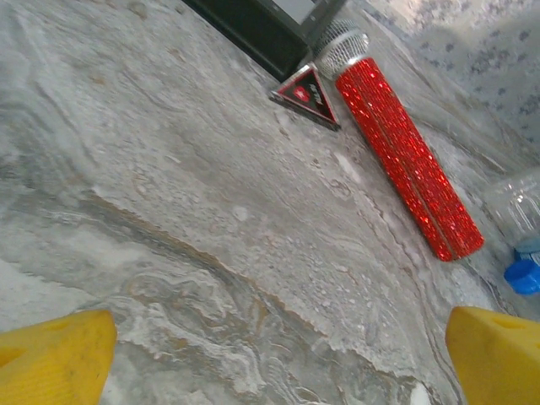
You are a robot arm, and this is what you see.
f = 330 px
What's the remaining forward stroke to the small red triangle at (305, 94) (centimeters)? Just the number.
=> 22.3
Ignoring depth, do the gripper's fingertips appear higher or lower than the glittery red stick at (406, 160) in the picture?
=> Lower
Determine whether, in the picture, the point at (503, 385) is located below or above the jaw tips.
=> Below
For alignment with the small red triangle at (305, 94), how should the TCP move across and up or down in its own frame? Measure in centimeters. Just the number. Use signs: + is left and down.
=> (-2.3, -3.4)
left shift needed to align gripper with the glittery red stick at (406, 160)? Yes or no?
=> No
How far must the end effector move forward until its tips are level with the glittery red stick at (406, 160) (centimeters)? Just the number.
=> 19.4
